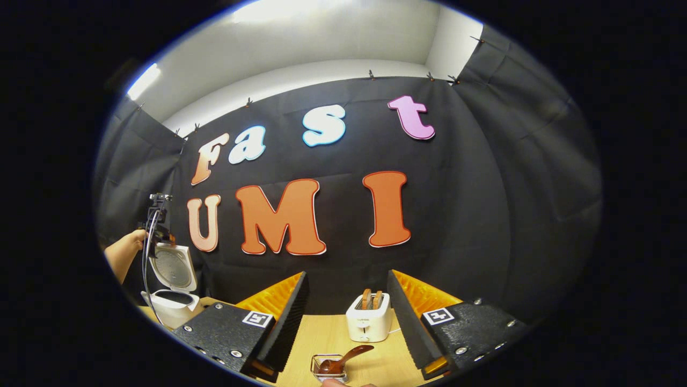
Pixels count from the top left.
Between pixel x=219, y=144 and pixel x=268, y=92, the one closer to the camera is pixel x=219, y=144.
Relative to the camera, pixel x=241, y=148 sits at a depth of 708 mm.
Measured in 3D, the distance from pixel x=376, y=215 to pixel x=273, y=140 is 594 mm.
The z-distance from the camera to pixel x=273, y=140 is 709 mm.
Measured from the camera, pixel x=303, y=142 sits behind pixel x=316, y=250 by 100 mm.
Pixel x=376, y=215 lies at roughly 619 mm from the camera.
